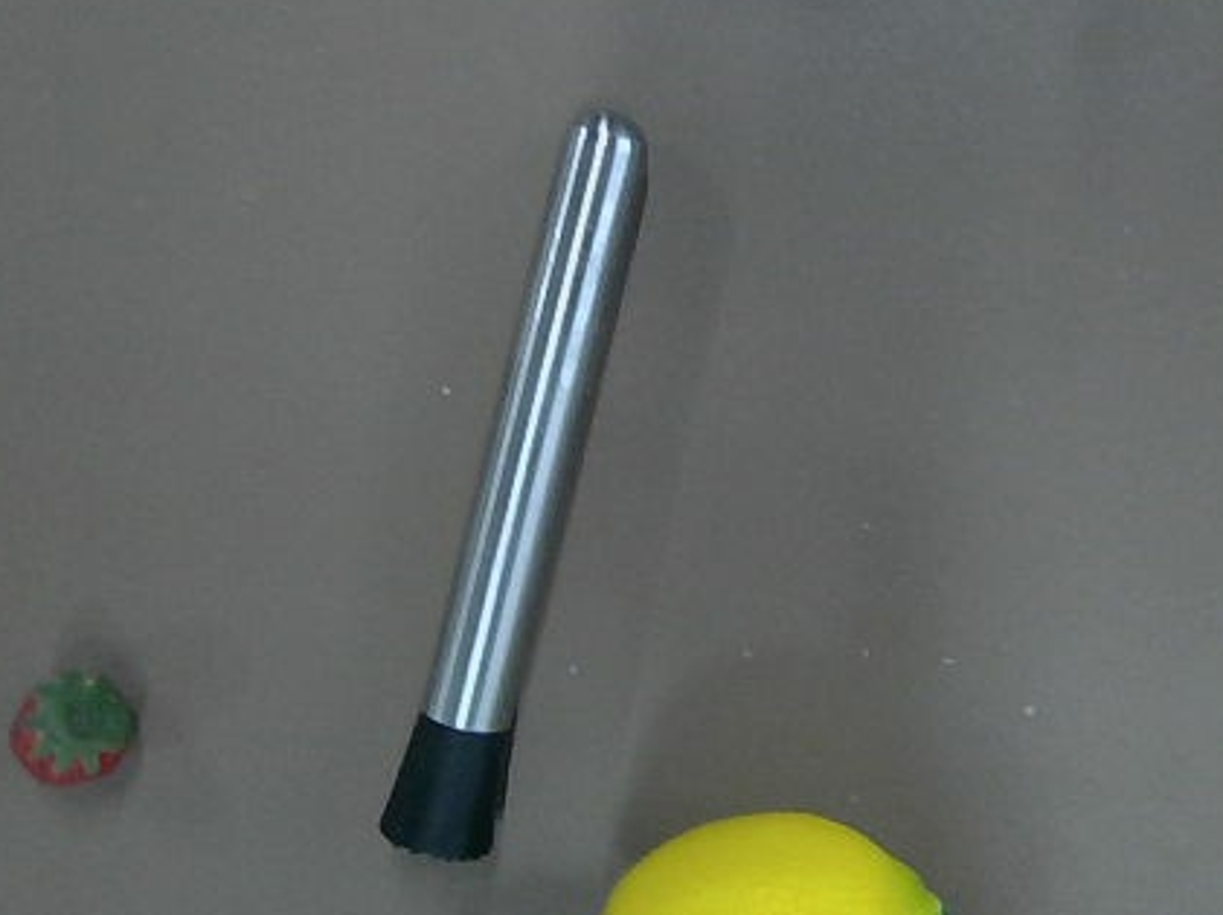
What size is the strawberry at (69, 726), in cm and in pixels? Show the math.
Physical span: about 3.3 cm
Edge pixels: (35, 687), (109, 773)
Span in pixels = sqrt((109 - 35)^2 + (773 - 687)^2) = 113 px
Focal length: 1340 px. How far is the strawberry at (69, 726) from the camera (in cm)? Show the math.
Distance from the camera = focal length * physical span / span in pixels = 1340 * 3.3 / 113 = 39.1 cm
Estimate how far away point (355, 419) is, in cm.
39.5
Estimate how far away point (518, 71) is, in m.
0.39
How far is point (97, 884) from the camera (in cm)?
40.7
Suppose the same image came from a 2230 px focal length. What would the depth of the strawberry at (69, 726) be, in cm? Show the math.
Distance from the camera = focal length * physical span / span in pixels = 2230 * 3.3 / 113 = 65.1 cm
